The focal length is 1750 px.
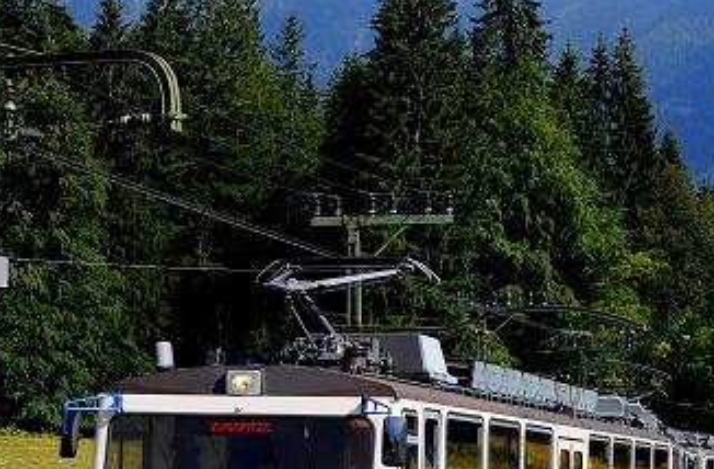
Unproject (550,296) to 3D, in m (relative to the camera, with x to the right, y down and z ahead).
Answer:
(7.35, 2.41, 67.91)

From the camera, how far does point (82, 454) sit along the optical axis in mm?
66981

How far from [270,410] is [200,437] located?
2.04ft

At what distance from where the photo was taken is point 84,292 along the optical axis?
236ft

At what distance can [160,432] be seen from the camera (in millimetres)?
13380

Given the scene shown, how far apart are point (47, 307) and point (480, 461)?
2314 inches

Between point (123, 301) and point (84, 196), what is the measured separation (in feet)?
25.6

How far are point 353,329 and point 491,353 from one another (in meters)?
38.2

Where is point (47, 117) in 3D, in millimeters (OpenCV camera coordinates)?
(-12663, -4823, 71079)

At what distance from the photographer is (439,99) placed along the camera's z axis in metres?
71.2

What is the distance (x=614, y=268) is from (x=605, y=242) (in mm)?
4452

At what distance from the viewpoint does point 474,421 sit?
48.3 feet

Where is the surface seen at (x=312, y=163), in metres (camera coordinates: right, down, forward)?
(-2.03, -3.19, 78.91)

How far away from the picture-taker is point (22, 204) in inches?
2843

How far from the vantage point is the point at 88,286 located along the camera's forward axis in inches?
2841

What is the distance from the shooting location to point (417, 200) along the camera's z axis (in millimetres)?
68067

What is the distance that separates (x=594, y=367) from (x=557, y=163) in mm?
8769

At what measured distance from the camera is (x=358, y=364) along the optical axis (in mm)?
14725
